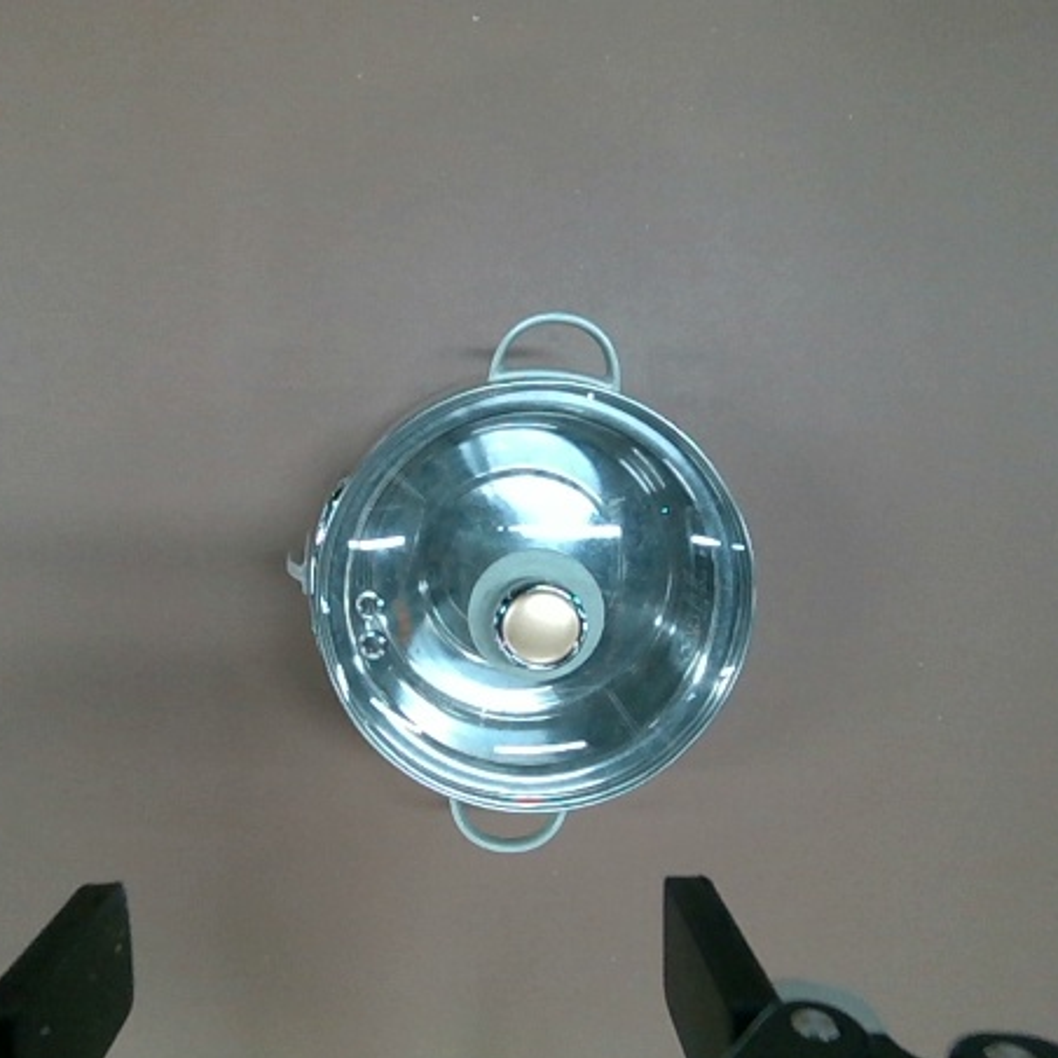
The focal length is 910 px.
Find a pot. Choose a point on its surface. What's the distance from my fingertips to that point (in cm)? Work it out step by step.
Where the fingertips would meet: pixel (398, 895), depth ≈ 16.4 cm
Pot: pixel (534, 623), depth ≈ 44.4 cm
Forward = object depth - fingertip depth = 44.4 - 16.4 = 28.0 cm
Right of the fingertips ≈ 4.8 cm
Down from the fingertips ≈ -3.1 cm
Total distance = √(forward² + right² + down²) = √(28.0² + 4.8² + (-3.1)²) = 28.6 cm
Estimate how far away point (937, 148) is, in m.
0.577
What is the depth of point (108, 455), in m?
0.611
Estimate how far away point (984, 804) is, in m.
0.648
